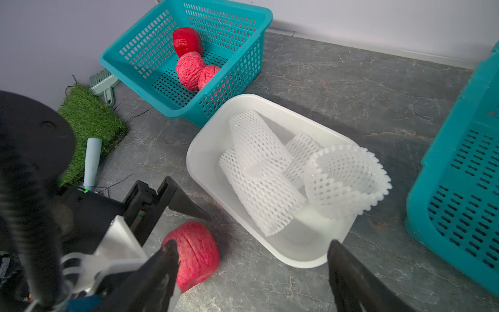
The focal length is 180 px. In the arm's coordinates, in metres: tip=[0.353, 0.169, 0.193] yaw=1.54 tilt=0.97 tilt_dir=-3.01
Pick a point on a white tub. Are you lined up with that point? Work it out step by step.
White tub: at (304, 260)
Going straight down, the gripper lands at: (276, 252)
Error right in the picture ~ 0.030 m
Error up in the picture ~ -0.007 m
Picture right, in the arm's axes = (cos(yaw), sin(yaw)) = (cos(1.54), sin(1.54)) = (0.031, 1.000)
Picture up, in the arm's axes = (-sin(yaw), cos(yaw)) = (-1.000, 0.031)
Move = error right * picture right + error up * picture up = 0.030 * (0.031, 1.000) + (-0.007) * (-1.000, 0.031) = (0.008, 0.030) m
Target = tip + move = (0.353, 0.169) + (0.008, 0.030) = (0.361, 0.199) m
Length of the move = sqrt(0.008**2 + 0.030**2) = 0.031 m
Lined up (within 0.02 m)? 0.031 >= 0.02, so no
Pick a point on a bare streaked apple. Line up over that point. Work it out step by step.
Bare streaked apple: at (192, 251)
Going straight down, the gripper lands at: (276, 252)
Error right in the picture ~ -0.106 m
Error up in the picture ~ 0.000 m
Picture right, in the arm's axes = (cos(yaw), sin(yaw)) = (cos(1.54), sin(1.54)) = (0.031, 1.000)
Picture up, in the arm's axes = (-sin(yaw), cos(yaw)) = (-1.000, 0.031)
Move = error right * picture right + error up * picture up = -0.106 * (0.031, 1.000) + 0.000 * (-1.000, 0.031) = (-0.003, -0.106) m
Target = tip + move = (0.353, 0.169) + (-0.003, -0.106) = (0.350, 0.063) m
Length of the move = sqrt((-0.003)**2 + (-0.106)**2) = 0.106 m
Lined up before moving (within 0.02 m)? 0.106 >= 0.02, so no
